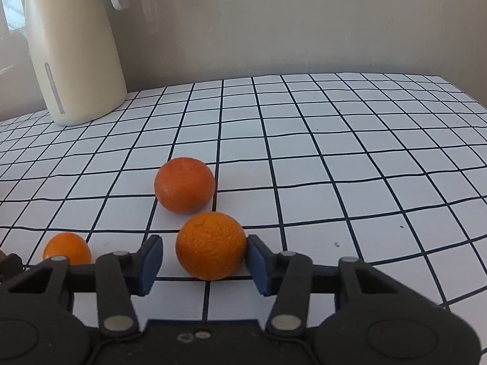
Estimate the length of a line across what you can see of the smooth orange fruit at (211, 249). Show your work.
Real span ≈ 3.7 cm
Edges: (211, 212), (211, 280)
Span in the image = 280 - 212 = 68 px
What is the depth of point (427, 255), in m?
0.14
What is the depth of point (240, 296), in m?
0.15
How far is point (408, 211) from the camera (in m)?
0.17
